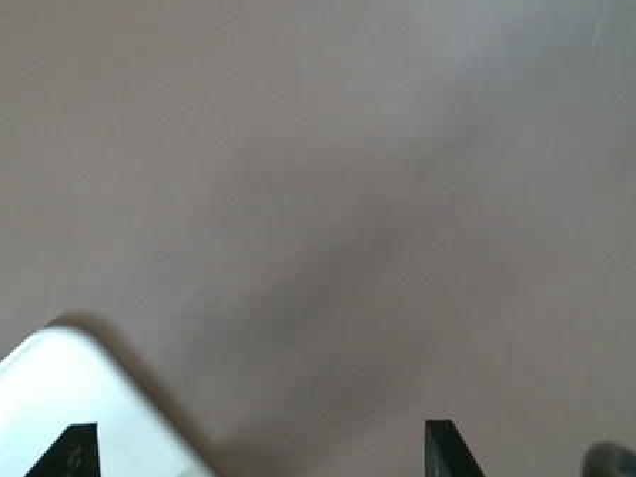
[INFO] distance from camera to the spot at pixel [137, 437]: 0.349 meters
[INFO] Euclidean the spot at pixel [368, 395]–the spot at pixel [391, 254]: 0.086 meters
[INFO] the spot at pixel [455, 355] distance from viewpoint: 0.314 meters
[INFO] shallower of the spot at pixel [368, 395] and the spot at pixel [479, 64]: the spot at pixel [479, 64]
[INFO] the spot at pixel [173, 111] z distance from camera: 0.308 meters
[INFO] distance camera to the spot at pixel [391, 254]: 0.308 meters
